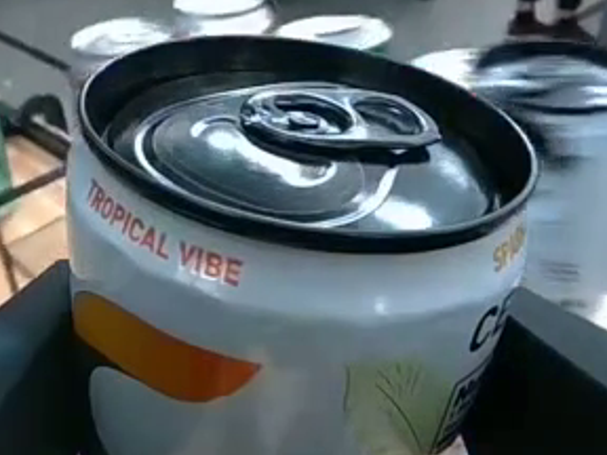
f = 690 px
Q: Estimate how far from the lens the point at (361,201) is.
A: 0.074 m.
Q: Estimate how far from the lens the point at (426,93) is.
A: 0.097 m.
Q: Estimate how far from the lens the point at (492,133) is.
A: 0.090 m.
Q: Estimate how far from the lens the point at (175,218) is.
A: 0.067 m.
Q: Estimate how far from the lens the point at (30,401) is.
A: 0.072 m.
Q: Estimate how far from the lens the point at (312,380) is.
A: 0.069 m.
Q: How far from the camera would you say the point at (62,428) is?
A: 0.083 m.
